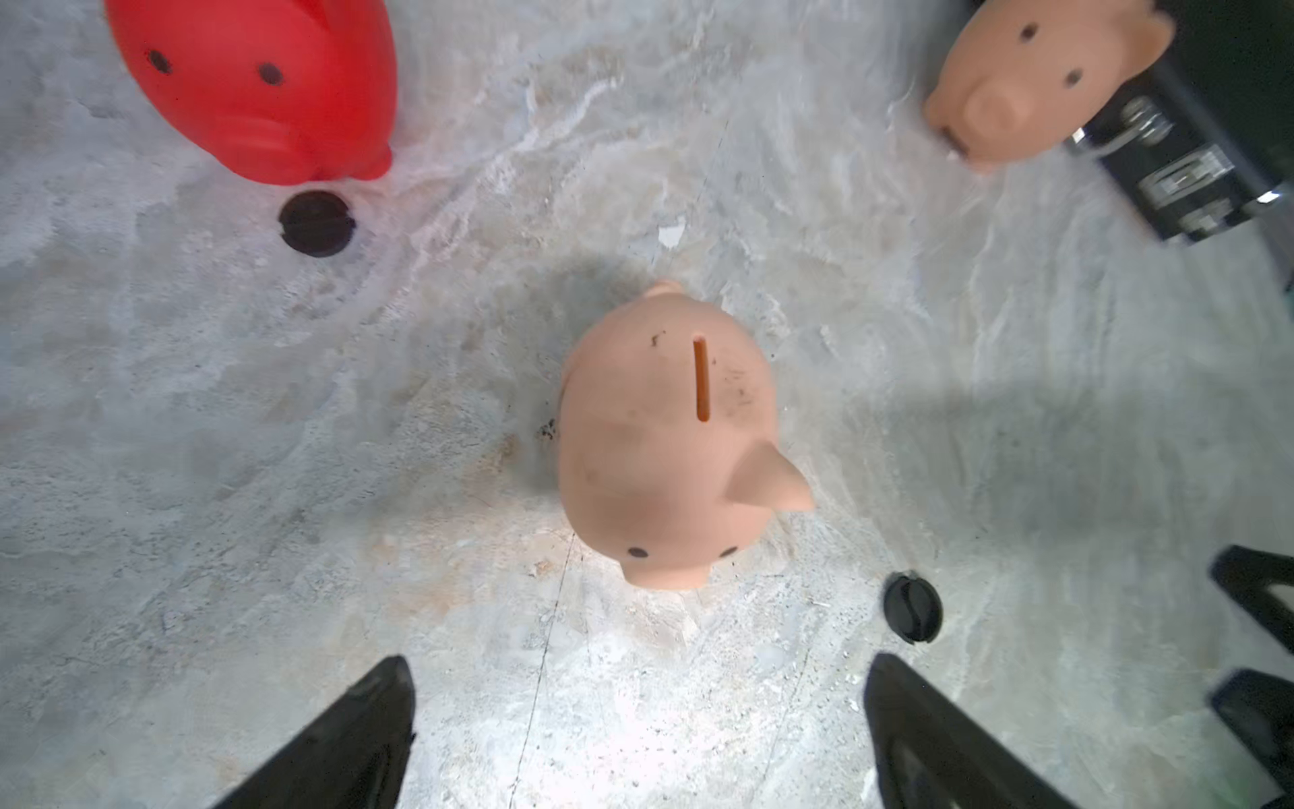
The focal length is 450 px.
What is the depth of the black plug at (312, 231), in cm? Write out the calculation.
Real span ≈ 3.6 cm
Edge pixels: (304, 254), (329, 191)
Span in the image = sqrt((329 - 304)^2 + (254 - 191)^2) = 68 px
Distance from the camera = focal length * real span / span in the image = 450 * 3.6 / 68 = 23.8 cm
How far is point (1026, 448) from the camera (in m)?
0.318
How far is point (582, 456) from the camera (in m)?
0.175
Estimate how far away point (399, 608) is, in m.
0.226
